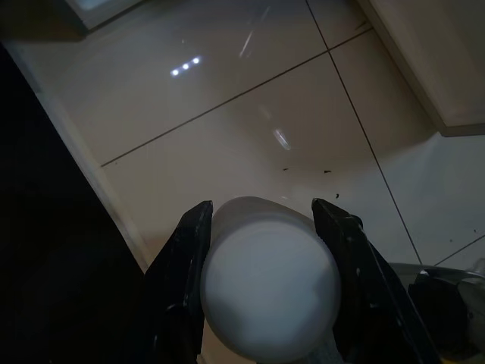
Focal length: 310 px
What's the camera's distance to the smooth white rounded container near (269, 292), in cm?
7 centimetres
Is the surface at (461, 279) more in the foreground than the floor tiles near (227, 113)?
yep
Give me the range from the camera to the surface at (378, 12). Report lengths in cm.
60 centimetres
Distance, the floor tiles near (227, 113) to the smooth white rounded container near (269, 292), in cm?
61 centimetres
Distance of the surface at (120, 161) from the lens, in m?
0.63 metres
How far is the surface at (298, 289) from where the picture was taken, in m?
0.07 metres
